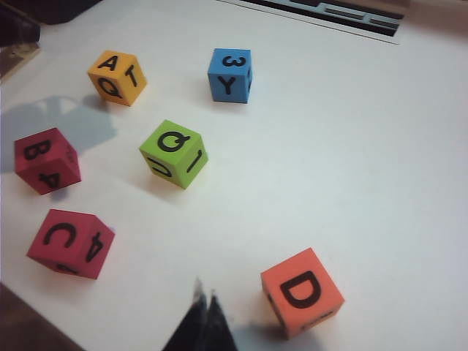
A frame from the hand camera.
Lateral offset, tool tip to the green cube?
66 millimeters left.

